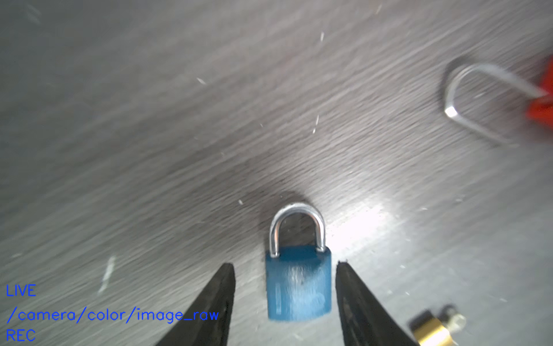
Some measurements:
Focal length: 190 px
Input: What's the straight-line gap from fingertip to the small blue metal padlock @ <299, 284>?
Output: About 0.7 inches.
